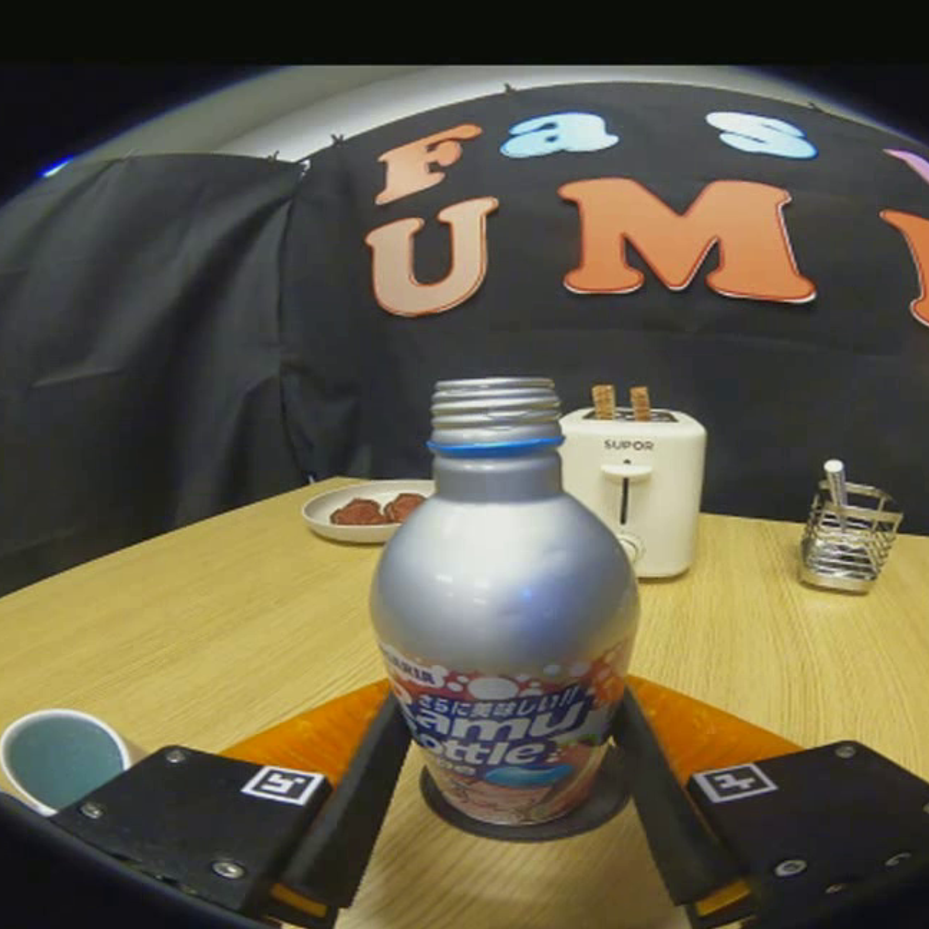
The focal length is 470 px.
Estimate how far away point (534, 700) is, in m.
0.097
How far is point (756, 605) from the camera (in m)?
0.351
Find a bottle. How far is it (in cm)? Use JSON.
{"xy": [502, 585], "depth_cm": 9.2}
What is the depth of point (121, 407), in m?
0.624
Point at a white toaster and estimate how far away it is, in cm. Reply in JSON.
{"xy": [630, 459], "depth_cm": 37.8}
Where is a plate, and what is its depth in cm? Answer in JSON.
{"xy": [361, 535], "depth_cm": 51.9}
